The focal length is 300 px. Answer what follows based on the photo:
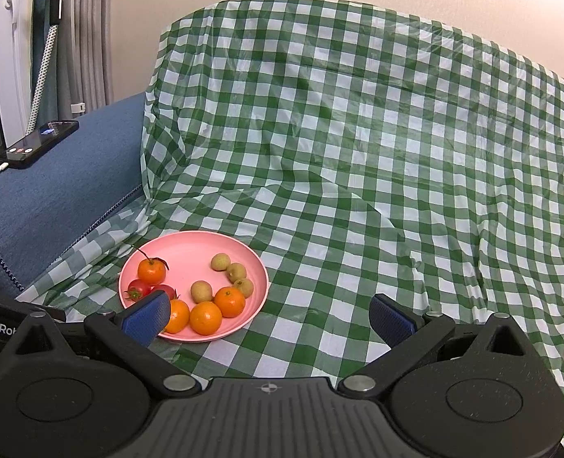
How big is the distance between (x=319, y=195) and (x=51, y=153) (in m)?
0.497

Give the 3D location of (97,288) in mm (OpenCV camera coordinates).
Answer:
(-244, 81, 347)

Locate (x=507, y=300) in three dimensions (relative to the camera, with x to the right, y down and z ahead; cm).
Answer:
(39.6, 12.8, 41.7)

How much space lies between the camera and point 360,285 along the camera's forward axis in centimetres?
43.9

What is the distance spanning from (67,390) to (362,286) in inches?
16.89

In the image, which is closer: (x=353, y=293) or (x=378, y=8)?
(x=353, y=293)

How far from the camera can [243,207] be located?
568 mm

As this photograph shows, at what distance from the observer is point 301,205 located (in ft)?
1.941

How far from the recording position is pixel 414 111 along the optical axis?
0.633 m

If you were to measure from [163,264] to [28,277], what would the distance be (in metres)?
0.191

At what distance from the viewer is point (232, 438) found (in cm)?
4.2

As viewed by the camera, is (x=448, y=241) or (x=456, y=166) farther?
(x=456, y=166)

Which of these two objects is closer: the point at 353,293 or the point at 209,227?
the point at 353,293

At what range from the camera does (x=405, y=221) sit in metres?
0.572

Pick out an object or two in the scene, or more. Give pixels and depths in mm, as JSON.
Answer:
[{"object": "plate", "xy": [188, 251], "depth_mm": 444}, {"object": "checked cloth", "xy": [355, 153], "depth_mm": 647}]

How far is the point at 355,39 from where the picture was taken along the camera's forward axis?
60.5 centimetres

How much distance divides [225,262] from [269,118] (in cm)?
38.8

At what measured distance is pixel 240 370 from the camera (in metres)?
0.311
